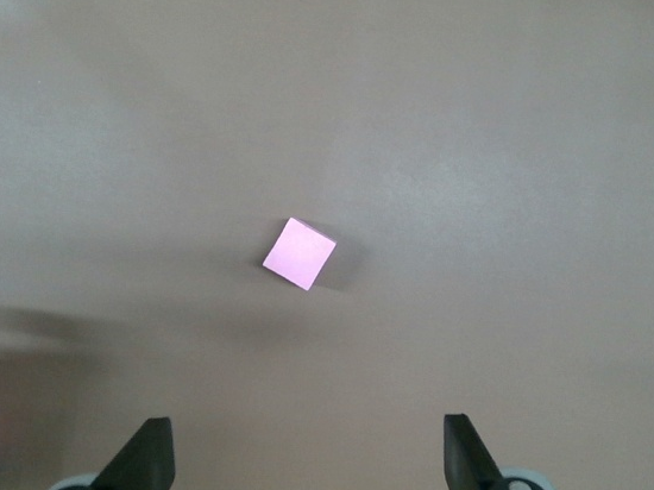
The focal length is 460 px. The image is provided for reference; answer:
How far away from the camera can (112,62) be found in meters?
0.57

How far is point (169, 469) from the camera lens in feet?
0.48

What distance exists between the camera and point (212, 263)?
581 mm

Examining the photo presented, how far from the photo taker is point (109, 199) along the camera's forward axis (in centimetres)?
58.5

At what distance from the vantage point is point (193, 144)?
57.4cm

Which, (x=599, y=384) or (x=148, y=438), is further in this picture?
(x=599, y=384)

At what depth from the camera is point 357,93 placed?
0.56 m

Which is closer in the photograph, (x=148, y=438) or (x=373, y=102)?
(x=148, y=438)

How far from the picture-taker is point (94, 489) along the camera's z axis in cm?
11.1

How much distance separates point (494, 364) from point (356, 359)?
6.80 inches

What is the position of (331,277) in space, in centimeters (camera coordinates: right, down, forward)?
(0.6, 4.1, 57.3)

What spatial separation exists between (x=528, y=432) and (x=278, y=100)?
51.8 centimetres

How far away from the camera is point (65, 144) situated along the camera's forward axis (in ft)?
1.92

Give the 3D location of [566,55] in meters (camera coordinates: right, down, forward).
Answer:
(0.285, -0.226, 0.538)

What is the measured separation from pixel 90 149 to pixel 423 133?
0.41 meters

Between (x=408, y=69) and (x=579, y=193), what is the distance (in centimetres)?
25.5

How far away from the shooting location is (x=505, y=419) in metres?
0.57

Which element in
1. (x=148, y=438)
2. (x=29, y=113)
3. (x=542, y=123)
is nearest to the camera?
(x=148, y=438)

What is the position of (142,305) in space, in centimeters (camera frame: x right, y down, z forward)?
(-23.5, 7.7, 59.0)

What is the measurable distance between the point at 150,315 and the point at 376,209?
0.32 m

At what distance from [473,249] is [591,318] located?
17.0 cm

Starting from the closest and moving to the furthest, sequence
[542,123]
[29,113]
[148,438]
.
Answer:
1. [148,438]
2. [542,123]
3. [29,113]
